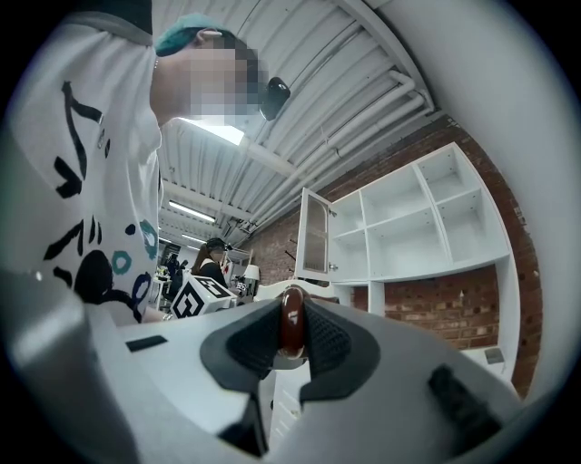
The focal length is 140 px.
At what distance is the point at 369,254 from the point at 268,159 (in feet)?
5.439

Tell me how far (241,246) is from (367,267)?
4276mm

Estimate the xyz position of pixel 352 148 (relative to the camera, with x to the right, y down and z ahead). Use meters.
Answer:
(0.623, -0.867, 1.213)

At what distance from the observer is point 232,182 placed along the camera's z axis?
245.6cm

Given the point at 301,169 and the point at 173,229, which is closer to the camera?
the point at 301,169

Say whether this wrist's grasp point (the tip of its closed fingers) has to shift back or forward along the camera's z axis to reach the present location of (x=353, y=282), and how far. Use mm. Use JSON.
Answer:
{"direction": "forward", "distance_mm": 649}

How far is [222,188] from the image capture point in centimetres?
265.2

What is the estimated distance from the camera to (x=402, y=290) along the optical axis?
0.721 metres

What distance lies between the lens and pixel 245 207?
10.679 ft

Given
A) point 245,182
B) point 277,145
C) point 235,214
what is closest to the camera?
point 277,145

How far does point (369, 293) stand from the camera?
2.152ft

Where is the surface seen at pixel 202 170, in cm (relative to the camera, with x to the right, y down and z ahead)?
(-169.9, -117.1, 221.0)

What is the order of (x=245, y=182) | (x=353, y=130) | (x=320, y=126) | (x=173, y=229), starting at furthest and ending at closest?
(x=173, y=229), (x=245, y=182), (x=320, y=126), (x=353, y=130)

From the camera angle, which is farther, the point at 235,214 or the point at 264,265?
the point at 235,214

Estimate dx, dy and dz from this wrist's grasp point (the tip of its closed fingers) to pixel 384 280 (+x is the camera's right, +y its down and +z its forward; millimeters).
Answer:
(523, 218, 551)

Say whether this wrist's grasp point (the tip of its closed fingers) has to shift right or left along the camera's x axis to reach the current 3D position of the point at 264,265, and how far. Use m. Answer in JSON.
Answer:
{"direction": "left", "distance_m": 0.537}

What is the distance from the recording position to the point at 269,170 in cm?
215.3

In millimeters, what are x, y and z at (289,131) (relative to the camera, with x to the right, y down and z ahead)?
(-38, -1290, 1525)

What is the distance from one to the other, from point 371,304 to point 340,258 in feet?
1.392

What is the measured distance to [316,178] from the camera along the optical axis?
1735 mm

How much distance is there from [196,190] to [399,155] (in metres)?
3.741

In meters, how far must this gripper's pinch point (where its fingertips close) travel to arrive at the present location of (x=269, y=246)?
2.668

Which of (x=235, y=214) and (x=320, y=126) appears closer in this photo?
(x=320, y=126)

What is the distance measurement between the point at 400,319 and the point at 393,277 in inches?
15.65

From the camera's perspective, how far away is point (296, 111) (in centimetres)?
126.7

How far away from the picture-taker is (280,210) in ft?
8.049

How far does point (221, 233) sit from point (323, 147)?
14.280ft
